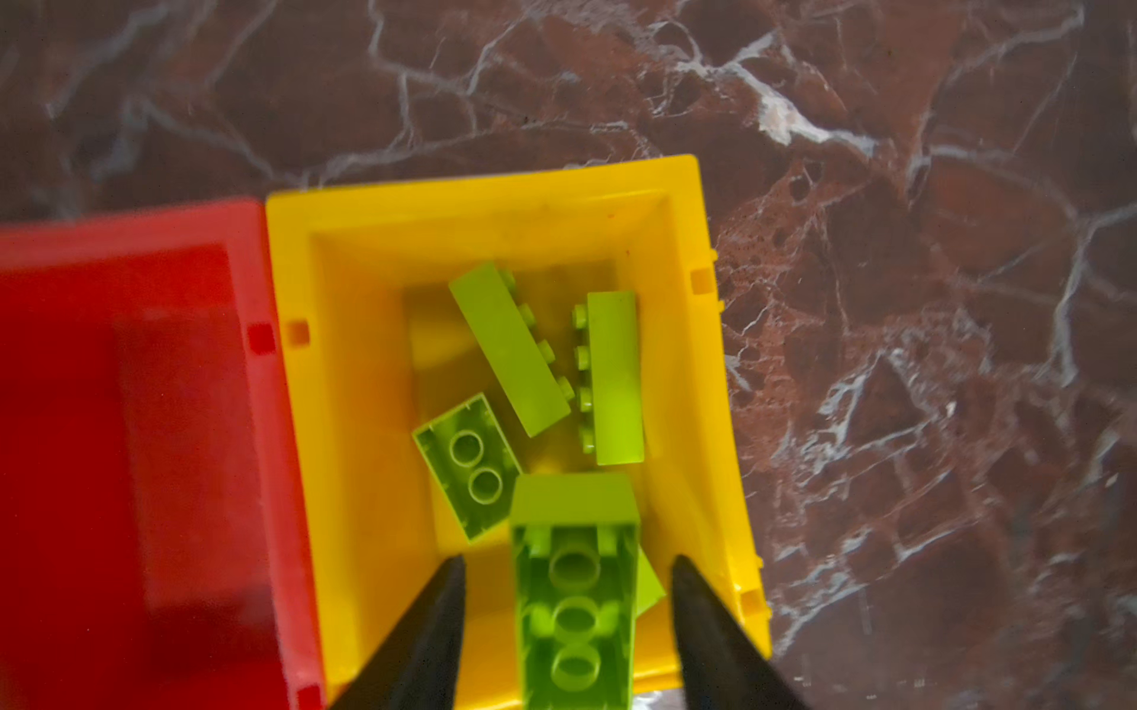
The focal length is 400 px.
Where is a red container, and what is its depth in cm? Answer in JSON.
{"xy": [160, 610], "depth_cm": 17.1}
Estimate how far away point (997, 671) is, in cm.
20.8
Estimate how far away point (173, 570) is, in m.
0.172
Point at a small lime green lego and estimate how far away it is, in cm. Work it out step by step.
Position in the image: (471, 462)
Opposite edges: (440, 486), (511, 448)
Apparent span = sqrt((511 - 440)^2 + (486 - 448)^2) = 81 px
True span: about 3.1 cm
Distance = focal length * true span / apparent span = 400 * 3.1 / 81 = 15.3 cm
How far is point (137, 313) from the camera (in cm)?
16.7
